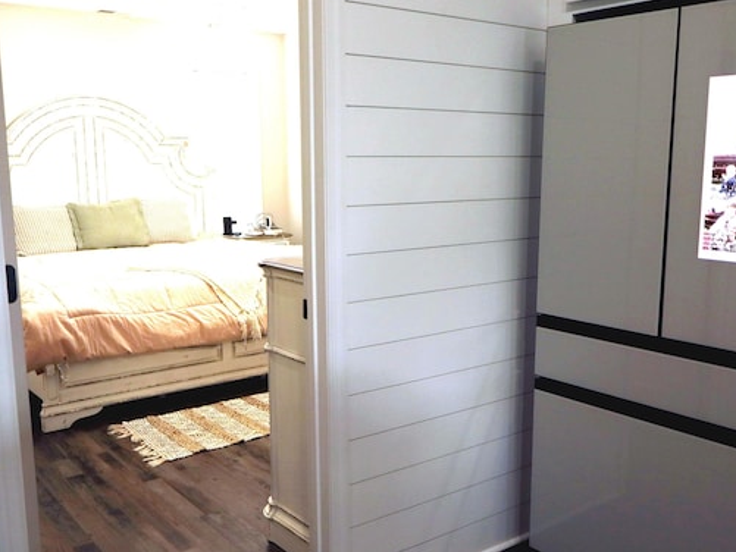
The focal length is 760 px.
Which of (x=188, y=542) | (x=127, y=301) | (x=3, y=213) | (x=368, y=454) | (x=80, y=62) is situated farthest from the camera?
(x=80, y=62)

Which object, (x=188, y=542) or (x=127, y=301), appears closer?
(x=188, y=542)

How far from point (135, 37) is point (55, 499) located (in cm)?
403

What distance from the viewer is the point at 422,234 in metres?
2.38

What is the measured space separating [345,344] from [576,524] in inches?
39.3

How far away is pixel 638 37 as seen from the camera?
7.14ft

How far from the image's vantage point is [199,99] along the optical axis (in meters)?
6.38

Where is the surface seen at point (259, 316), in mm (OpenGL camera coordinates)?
(-635, -237, -4452)

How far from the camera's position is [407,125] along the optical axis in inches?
90.6

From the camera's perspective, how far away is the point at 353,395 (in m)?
2.30

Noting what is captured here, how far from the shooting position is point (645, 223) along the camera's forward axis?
220cm

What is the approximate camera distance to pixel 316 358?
2.26 m

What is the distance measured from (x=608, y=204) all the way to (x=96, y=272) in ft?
10.5

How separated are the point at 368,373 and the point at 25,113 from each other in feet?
14.3

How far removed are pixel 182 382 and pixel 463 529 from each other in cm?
218

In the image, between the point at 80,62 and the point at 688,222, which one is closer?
the point at 688,222

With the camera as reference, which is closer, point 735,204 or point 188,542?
point 735,204

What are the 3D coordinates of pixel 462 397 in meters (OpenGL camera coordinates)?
(0.32, -0.41, -2.56)

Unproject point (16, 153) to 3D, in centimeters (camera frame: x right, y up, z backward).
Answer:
(-253, 88, -556)

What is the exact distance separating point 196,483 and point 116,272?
1671 millimetres

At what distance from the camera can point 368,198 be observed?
2.24 m

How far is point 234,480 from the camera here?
11.0 feet

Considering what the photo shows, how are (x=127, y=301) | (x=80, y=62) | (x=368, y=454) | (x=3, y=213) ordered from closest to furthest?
(x=3, y=213) < (x=368, y=454) < (x=127, y=301) < (x=80, y=62)
